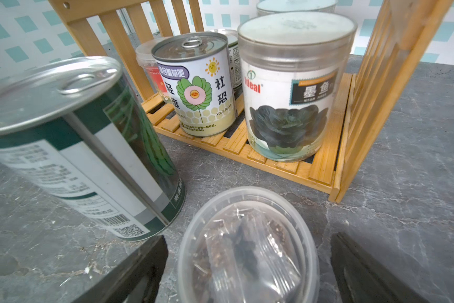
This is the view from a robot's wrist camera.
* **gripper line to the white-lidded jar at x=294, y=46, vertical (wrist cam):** Up by 92 mm
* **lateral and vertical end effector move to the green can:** Left by 85 mm, up by 52 mm
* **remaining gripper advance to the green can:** 17 mm
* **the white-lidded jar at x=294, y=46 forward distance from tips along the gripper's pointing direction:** 60 mm
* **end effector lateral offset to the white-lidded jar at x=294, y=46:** Right by 27 mm
